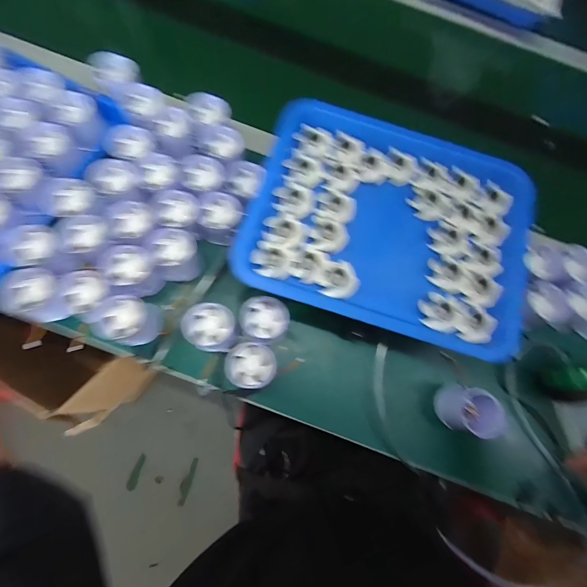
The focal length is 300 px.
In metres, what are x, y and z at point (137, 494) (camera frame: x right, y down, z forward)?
(-0.507, 0.654, 0.973)

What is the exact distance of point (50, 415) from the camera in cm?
61.3

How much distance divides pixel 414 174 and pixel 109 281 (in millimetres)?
405

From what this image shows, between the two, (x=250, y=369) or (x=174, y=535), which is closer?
(x=250, y=369)

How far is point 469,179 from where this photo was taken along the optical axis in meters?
0.388

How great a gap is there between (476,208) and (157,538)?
1.223 metres

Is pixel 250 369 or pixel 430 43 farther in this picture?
pixel 430 43

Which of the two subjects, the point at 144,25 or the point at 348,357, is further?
the point at 144,25

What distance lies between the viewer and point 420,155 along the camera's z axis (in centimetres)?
38.8

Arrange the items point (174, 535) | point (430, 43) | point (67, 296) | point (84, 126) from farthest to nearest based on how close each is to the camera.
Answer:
point (174, 535) → point (430, 43) → point (84, 126) → point (67, 296)

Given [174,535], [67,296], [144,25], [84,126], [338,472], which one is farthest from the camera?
[174,535]

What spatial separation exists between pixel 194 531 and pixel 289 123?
1.152 metres

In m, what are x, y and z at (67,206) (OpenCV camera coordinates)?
(-0.292, -0.113, 0.386)

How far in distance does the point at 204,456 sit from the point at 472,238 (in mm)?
1035

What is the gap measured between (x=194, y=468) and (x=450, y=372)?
3.091 ft

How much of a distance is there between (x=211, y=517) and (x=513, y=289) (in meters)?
1.072

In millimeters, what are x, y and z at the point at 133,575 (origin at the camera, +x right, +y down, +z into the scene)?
(-475, 836, 886)

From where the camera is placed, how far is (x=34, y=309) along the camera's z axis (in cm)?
36.0

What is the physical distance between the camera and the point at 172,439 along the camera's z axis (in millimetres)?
1035

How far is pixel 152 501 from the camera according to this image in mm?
970

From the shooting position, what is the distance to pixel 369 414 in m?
0.393

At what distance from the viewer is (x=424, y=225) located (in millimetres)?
377

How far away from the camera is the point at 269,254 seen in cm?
35.0
